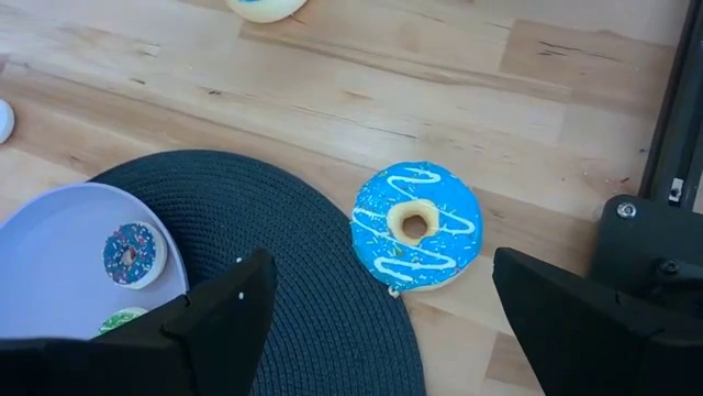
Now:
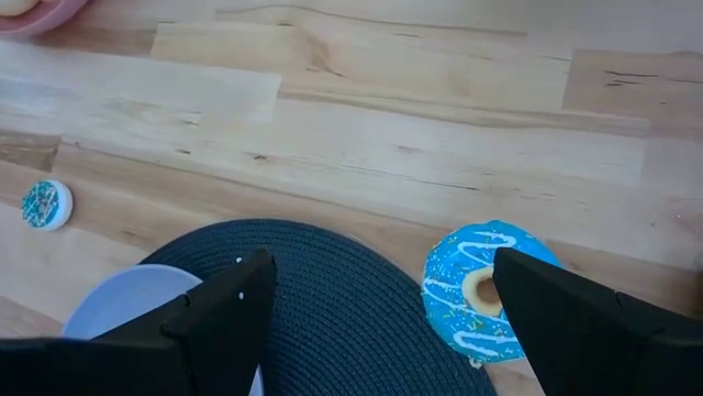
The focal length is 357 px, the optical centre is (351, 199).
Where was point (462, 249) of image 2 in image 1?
[391, 182]
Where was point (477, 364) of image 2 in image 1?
[394, 292]
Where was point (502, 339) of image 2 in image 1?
[417, 265]
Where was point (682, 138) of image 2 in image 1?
[596, 106]
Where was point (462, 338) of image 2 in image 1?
[382, 263]
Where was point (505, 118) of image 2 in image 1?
[448, 75]
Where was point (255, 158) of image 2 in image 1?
[209, 93]
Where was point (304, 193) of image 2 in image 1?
[254, 129]
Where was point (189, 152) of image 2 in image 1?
[143, 82]
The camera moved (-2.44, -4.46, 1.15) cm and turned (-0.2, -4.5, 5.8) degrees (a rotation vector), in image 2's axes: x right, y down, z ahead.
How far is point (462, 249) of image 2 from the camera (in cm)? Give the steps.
Match in image 1: (391, 182)
Lens distortion: small
Without the rotation = (391, 182) rotated by (0.2, 4.5, -5.8) degrees = (418, 175)
Parallax in y = 175 - 249 = -74 px
Pixels from centre = 175 - 199 = -24 px
Depth = (focal length · move down - pixels from centre · move ahead) / parallax = (357 · (-4.46) - (-24) · 1.15) / (-74) = (-1592.22 - (-27.6)) / (-74) = -1564.62 / (-74) = 21.1 cm
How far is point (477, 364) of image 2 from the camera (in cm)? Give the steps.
Match in image 1: (394, 292)
Lens distortion: small
Without the rotation = (394, 292) rotated by (0.2, 4.5, -5.8) degrees = (432, 286)
Parallax in y = 286 - 364 = -78 px
Pixels from centre = 286 - 199 = 87 px
Depth = (focal length · move down - pixels from centre · move ahead) / parallax = (357 · (-4.46) - 87 · 1.15) / (-78) = (-1592.22 - 100.05) / (-78) = -1692.27 / (-78) = 21.7 cm
